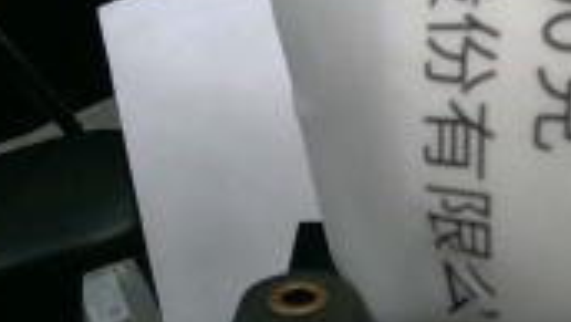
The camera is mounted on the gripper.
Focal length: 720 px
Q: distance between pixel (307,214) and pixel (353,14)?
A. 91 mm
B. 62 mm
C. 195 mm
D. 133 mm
C
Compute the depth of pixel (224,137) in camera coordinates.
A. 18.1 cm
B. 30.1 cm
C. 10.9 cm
B
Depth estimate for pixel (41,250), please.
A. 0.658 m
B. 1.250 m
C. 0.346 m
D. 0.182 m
C
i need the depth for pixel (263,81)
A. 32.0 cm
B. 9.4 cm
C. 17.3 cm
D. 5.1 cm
A
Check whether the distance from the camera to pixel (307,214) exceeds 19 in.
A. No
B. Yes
A
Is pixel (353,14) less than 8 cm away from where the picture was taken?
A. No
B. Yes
B
